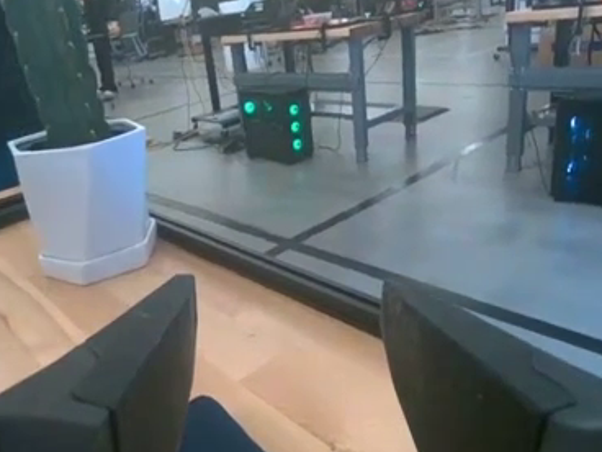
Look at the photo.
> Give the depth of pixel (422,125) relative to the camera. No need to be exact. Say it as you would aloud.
Three hundred eighty-one centimetres
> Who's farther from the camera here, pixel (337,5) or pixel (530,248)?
Pixel (337,5)
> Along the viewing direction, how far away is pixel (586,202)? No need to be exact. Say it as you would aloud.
Two hundred fifty-two centimetres
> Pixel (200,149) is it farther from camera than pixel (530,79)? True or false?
True
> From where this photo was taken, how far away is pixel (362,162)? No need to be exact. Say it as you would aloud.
Three hundred twenty-eight centimetres
